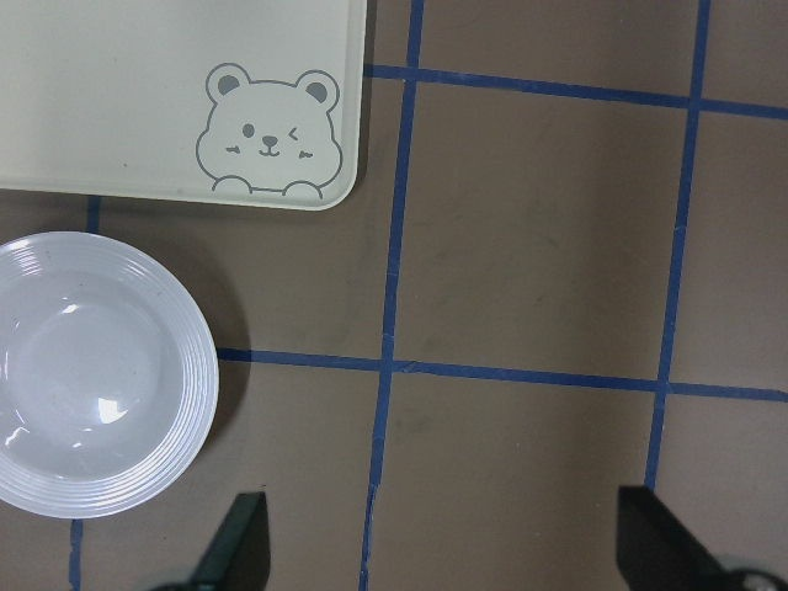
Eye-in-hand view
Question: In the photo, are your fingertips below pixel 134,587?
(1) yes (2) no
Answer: 2

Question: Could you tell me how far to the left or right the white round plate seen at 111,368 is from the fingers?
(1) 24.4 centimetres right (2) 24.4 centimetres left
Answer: 2

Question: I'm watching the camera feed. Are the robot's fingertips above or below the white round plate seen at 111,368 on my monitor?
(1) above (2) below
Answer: 2

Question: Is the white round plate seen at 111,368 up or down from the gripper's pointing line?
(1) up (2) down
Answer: 2

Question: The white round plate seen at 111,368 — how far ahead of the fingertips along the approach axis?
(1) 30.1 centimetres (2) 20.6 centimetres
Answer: 1

